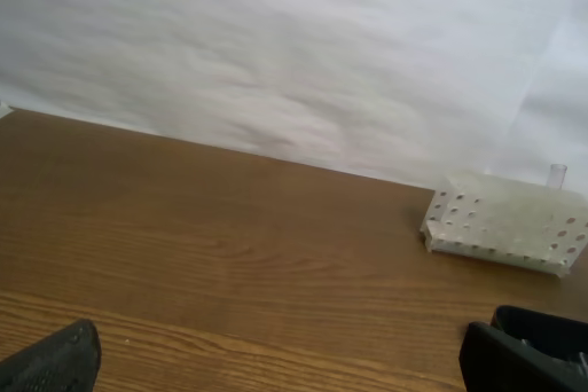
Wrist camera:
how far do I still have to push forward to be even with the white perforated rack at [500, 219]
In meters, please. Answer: 0.344 meters
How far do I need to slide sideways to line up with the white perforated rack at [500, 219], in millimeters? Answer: right by 251 millimeters
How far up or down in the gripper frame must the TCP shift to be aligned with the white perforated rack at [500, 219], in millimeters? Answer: down by 141 millimeters
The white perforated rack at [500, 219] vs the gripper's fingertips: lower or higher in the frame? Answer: higher
